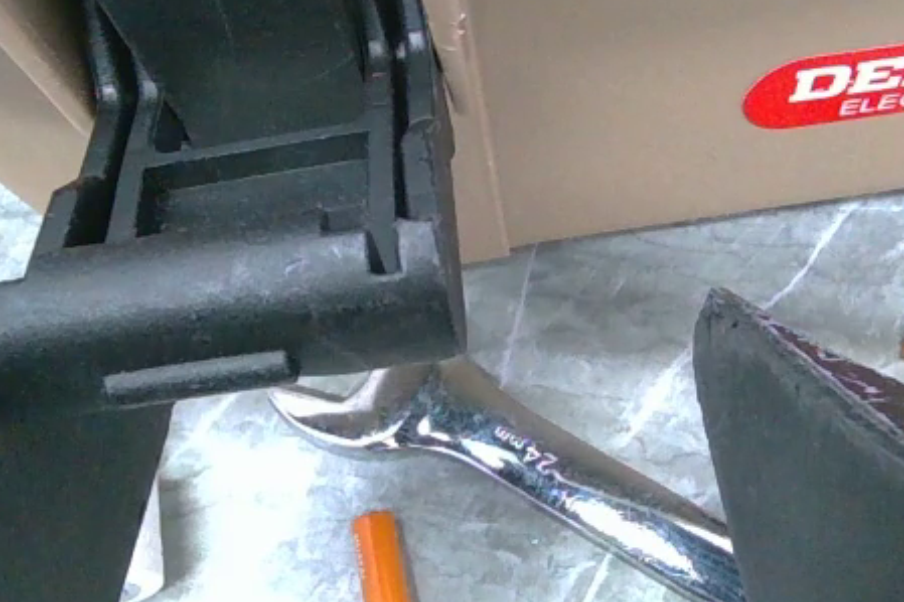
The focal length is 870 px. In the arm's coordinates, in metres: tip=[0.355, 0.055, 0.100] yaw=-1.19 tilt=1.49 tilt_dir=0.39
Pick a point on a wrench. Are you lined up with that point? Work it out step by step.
Wrench: pixel (435, 409)
Where the gripper would land if lowered vertically: (437, 300)
Offset right in the image ≈ -0.013 m
Offset up in the image ≈ 0.012 m (measured in the arm's xy plane; from this camera angle, the point appears below the landing spot)
Image right, in the arm's axes = (cos(yaw), sin(yaw)) = (cos(-1.19), sin(-1.19)) = (0.372, -0.928)
Image up, in the arm's axes = (-sin(yaw), cos(yaw)) = (0.928, 0.372)
Move = offset right · image right + offset up · image up = -0.013 · (0.372, -0.928) + 0.012 · (0.928, 0.372) = (0.006, 0.017) m
Goal = tip + move = (0.355, 0.055) + (0.006, 0.017) = (0.361, 0.072) m
Distance to move = √(0.006² + 0.017²) = 0.018 m
Lined up (within 0.02 m)? 0.018 < 0.02, so yes
